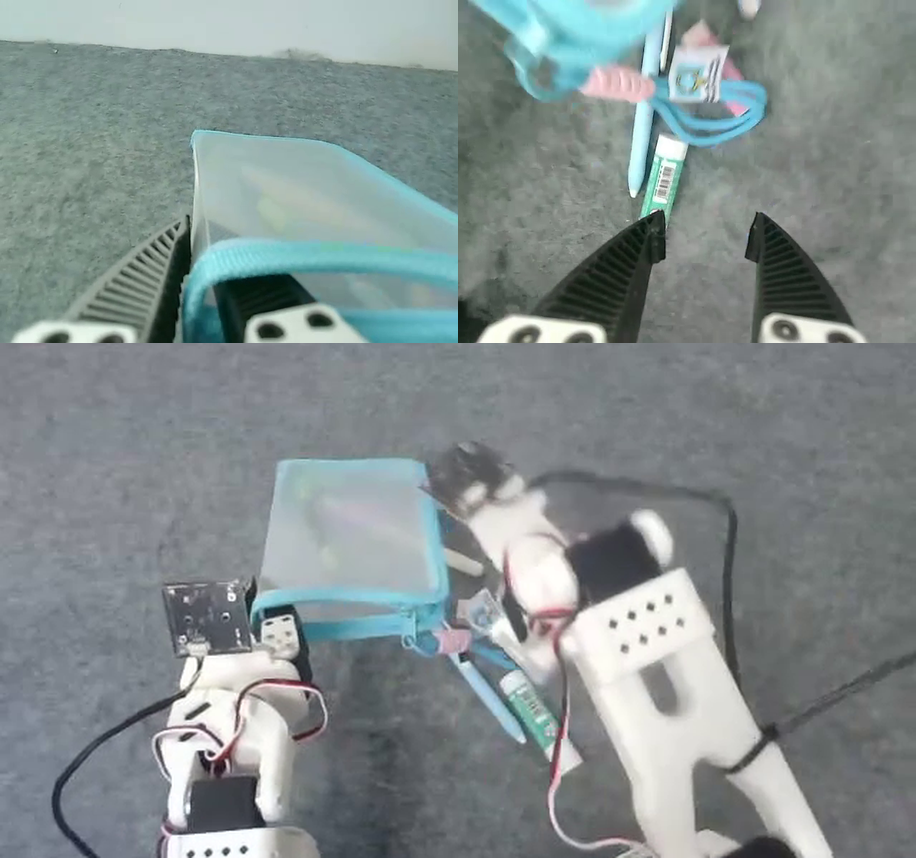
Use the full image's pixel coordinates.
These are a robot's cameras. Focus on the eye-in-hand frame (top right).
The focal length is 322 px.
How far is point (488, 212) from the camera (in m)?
0.228
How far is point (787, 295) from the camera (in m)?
0.088
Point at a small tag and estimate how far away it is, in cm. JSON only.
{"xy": [693, 74], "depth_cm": 20.8}
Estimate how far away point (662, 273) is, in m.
0.245
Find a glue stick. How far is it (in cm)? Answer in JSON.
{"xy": [661, 179], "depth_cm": 22.6}
